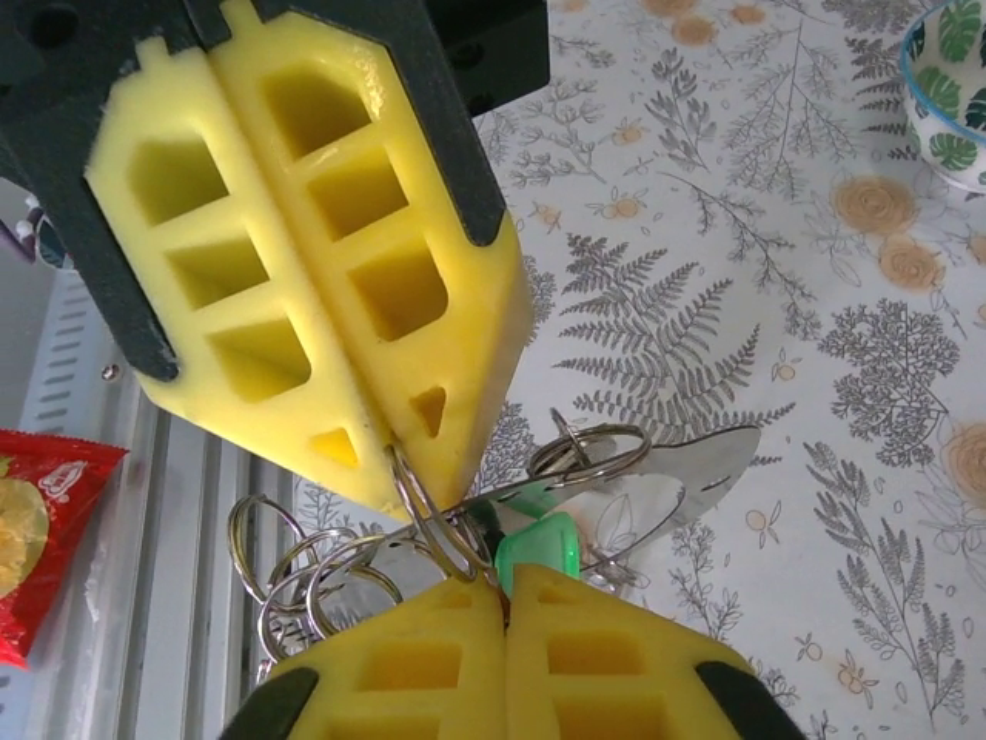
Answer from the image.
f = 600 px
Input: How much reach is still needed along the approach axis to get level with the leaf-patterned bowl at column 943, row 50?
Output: 0.285 meters
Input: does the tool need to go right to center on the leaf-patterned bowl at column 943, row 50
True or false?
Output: true
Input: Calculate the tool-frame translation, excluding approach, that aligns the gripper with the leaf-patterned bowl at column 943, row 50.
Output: 0.237 meters to the right and 0.091 meters up
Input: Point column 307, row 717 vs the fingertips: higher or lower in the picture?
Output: lower
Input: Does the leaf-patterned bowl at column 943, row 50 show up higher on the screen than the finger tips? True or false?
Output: true
